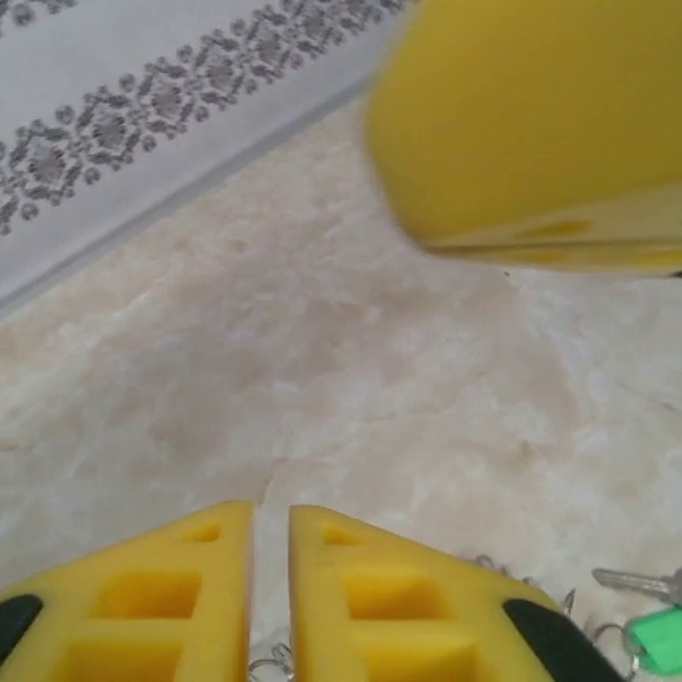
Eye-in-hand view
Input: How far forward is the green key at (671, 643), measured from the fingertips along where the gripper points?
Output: 98 millimeters.
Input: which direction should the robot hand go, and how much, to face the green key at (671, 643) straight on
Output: Right by 163 millimeters, then down by 162 millimeters.
